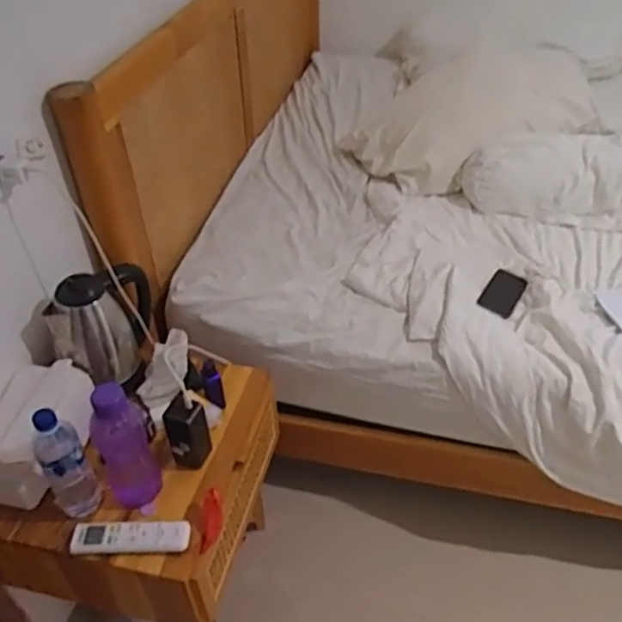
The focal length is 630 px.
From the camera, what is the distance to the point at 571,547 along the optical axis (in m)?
1.552

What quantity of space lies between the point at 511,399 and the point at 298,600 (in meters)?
0.787

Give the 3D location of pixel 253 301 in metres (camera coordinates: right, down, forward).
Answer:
(-0.129, -0.022, 1.422)

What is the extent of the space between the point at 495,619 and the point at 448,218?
40.47 inches

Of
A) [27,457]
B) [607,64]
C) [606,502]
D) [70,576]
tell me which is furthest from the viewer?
[607,64]

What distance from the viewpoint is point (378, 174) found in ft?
6.167

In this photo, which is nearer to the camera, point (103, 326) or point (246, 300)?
point (103, 326)

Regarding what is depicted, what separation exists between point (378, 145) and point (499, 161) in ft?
1.264

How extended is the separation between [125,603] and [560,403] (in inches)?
35.54

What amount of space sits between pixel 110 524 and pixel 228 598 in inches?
30.74

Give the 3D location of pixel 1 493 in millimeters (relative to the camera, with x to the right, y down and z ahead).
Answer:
(-498, 293, 1015)

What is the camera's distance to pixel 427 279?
1.455 m

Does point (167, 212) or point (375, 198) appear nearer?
point (167, 212)

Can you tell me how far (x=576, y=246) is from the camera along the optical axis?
1.657m

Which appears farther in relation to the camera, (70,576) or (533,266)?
(533,266)

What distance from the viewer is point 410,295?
4.702ft

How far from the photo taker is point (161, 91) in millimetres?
1448

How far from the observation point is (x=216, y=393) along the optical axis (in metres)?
1.149

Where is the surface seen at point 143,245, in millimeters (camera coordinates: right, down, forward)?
(-382, -150, 1438)

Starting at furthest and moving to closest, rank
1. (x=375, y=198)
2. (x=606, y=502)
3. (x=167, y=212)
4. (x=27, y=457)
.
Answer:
(x=375, y=198) → (x=167, y=212) → (x=606, y=502) → (x=27, y=457)

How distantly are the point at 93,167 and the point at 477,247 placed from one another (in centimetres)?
96.5

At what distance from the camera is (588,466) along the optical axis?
1328 millimetres

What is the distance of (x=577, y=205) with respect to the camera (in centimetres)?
170.1
